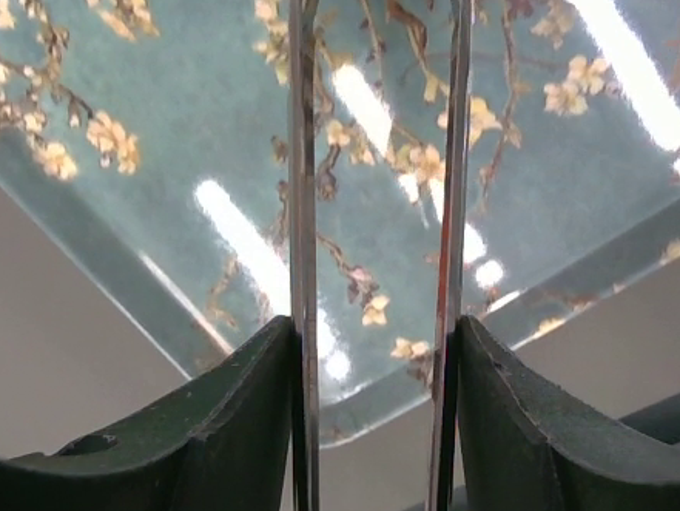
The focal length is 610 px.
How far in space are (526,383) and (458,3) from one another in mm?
145

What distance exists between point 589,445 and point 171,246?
0.217 m

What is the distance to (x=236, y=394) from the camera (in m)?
0.094

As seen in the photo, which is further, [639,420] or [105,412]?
[105,412]

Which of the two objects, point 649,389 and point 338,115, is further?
point 649,389

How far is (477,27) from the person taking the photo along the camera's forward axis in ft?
0.652

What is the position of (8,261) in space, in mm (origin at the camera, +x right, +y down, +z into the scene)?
(-151, 3, 288)

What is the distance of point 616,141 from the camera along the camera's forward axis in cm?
20.4

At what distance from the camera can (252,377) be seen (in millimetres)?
102

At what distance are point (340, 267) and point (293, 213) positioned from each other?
0.096 feet

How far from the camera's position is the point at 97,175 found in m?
0.256

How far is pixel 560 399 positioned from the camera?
91 millimetres

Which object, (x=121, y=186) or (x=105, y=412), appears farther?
(x=105, y=412)

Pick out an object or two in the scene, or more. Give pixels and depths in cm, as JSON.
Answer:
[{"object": "tray", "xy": [128, 176], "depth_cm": 25.3}]

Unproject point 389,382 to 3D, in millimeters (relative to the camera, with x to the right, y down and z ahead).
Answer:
(22, 55, 265)

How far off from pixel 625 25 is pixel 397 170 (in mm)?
92

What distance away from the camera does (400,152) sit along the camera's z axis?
0.223 metres

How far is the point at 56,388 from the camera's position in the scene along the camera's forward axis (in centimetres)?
31.5
